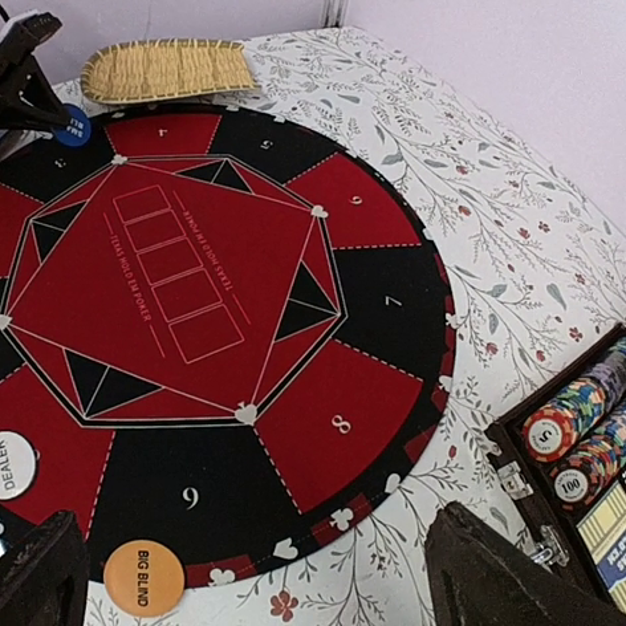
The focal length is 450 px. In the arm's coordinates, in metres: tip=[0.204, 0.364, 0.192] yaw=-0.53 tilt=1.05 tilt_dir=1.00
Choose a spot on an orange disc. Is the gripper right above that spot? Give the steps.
Orange disc: pixel (145, 573)
Where the gripper would land: (237, 564)
Gap right in the image ≈ -0.055 m
Gap up in the image ≈ -0.008 m
Image right, in the arm's axes = (cos(yaw), sin(yaw)) = (cos(-0.53), sin(-0.53)) = (0.863, -0.506)
Image up, in the arm's axes = (-sin(yaw), cos(yaw)) = (0.506, 0.863)
Move = gap right * image right + gap up * image up = -0.055 * (0.863, -0.506) + (-0.008) * (0.506, 0.863) = (-0.052, 0.021) m
Target = tip + move = (0.204, 0.364) + (-0.052, 0.021) = (0.152, 0.385) m
Distance to move = sqrt((-0.052)^2 + 0.021^2) = 0.056 m
Lined up (within 0.02 m)? 0.056 >= 0.02, so no
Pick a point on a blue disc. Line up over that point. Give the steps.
Blue disc: pixel (77, 134)
Where the gripper would land: (237, 564)
Gap right in the image ≈ -0.156 m
Gap up in the image ≈ 0.351 m
Image right, in the arm's axes = (cos(yaw), sin(yaw)) = (cos(-0.53), sin(-0.53)) = (0.863, -0.506)
Image up, in the arm's axes = (-sin(yaw), cos(yaw)) = (0.506, 0.863)
Move = gap right * image right + gap up * image up = -0.156 * (0.863, -0.506) + 0.351 * (0.506, 0.863) = (0.043, 0.382) m
Target = tip + move = (0.204, 0.364) + (0.043, 0.382) = (0.247, 0.746) m
Distance to move = sqrt(0.043^2 + 0.382^2) = 0.384 m
Lined up already (within 0.02 m)? 0.384 >= 0.02, so no
